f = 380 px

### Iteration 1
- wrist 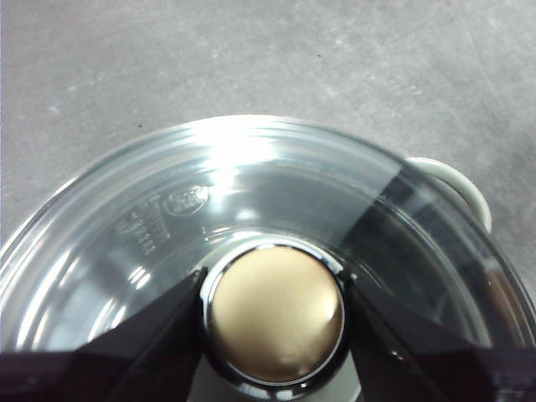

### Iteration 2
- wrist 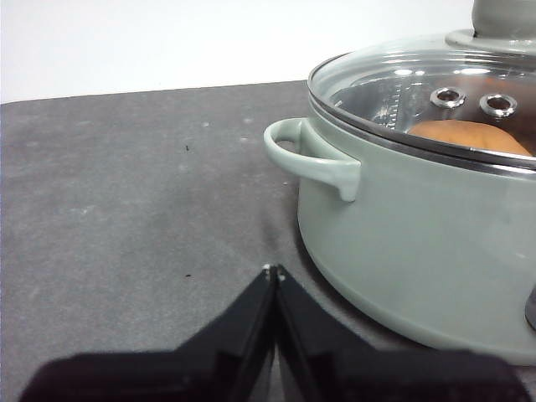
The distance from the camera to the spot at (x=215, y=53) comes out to 71 centimeters.
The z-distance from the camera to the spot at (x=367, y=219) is 21 centimeters.
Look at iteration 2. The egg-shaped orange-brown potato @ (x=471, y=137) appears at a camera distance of 27 centimeters.
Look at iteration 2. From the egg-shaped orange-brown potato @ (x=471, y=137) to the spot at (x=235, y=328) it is 24 centimeters.
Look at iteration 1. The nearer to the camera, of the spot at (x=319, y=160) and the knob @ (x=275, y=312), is the knob @ (x=275, y=312).
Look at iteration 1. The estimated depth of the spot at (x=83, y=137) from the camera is 38 centimeters.
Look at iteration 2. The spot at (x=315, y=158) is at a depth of 21 centimeters.
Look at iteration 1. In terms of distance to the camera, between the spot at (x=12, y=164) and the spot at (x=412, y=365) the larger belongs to the spot at (x=12, y=164).
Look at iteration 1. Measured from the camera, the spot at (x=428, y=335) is 8 centimeters away.
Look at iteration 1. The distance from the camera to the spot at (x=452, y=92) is 44 centimeters.
